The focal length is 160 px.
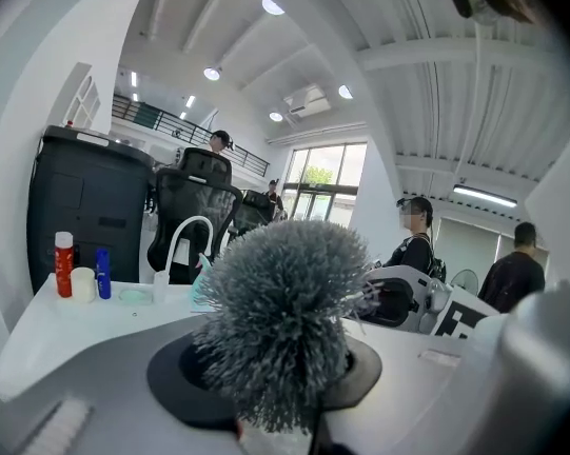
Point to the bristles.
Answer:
(281, 316)

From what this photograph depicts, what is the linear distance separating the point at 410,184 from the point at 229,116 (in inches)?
232.19

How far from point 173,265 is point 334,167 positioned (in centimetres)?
530.5

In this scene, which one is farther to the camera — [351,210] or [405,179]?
[351,210]

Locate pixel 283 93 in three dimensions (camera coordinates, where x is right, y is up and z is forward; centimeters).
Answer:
(7.9, 439.3, 433.7)

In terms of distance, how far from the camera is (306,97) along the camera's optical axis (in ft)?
13.087

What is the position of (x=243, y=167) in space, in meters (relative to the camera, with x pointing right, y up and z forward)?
(-1.554, 2.323, 5.811)

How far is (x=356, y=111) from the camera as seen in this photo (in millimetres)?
4038

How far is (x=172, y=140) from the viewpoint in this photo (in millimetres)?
3773

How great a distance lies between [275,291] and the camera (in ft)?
0.197

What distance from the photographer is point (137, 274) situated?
23.33 inches

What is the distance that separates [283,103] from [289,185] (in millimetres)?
3005

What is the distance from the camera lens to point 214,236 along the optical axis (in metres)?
0.887

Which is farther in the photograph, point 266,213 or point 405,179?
point 405,179

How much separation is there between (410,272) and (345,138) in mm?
5595

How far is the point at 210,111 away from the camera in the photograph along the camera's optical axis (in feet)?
14.476

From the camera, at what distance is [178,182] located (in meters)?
0.710

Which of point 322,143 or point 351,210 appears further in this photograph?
point 322,143
